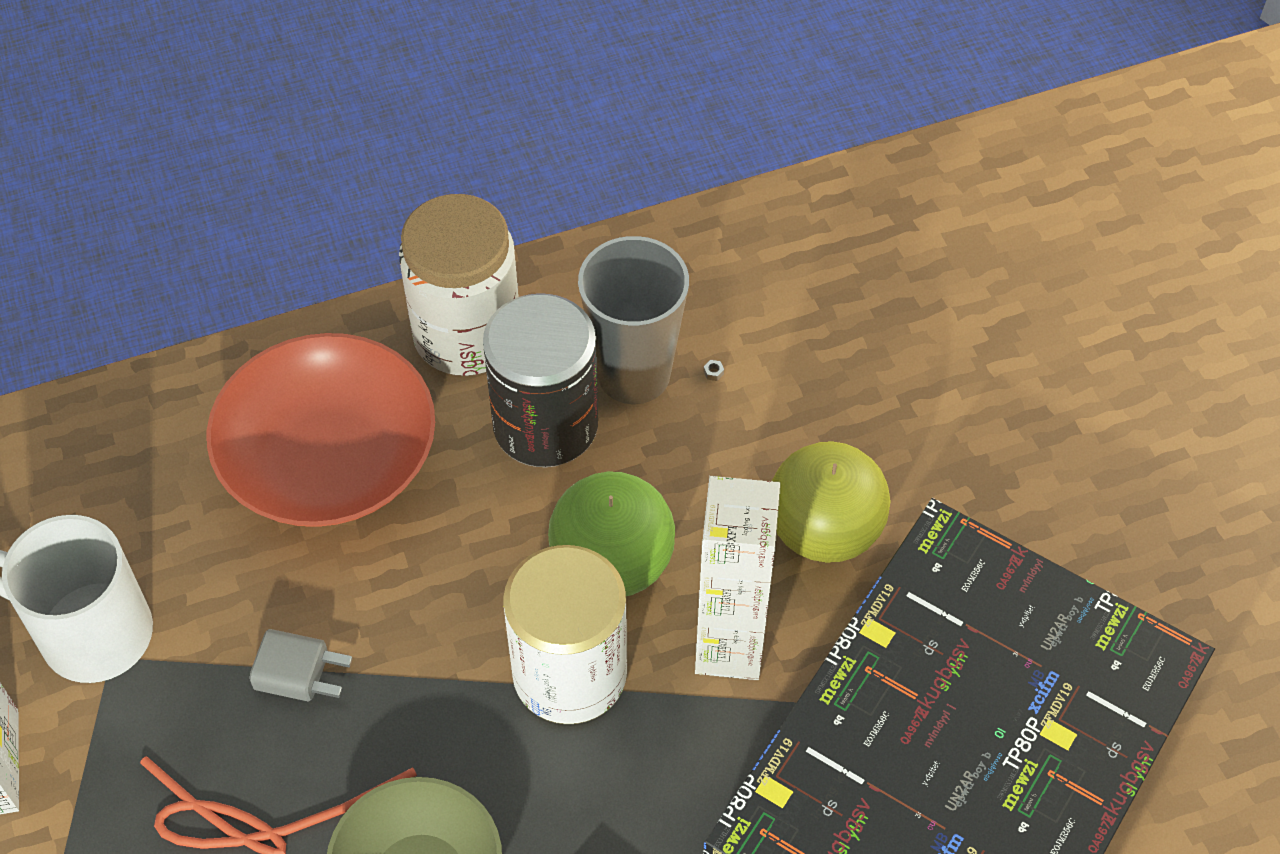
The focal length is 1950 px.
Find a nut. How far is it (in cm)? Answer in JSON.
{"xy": [715, 366], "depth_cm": 139.4}
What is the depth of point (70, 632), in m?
1.203
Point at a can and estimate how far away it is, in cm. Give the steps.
Pixel: (567, 633)
Opposite edges: (507, 635), (625, 633)
Span in the image = sqrt((625 - 507)^2 + (635 - 633)^2) = 118 px
Physical span: about 7.1 cm
Depth = focal length * physical span / span in the image = 1950 * 7.1 / 118 = 117.3 cm
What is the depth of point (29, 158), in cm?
237.3
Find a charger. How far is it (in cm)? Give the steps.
Pixel: (294, 666)
Opposite edges: (294, 698), (307, 637)
Span in the image = sqrt((307 - 294)^2 + (698 - 637)^2) = 62 px
Physical span: about 4.0 cm
Depth = focal length * physical span / span in the image = 1950 * 4.0 / 62 = 125.8 cm
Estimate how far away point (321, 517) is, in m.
1.313
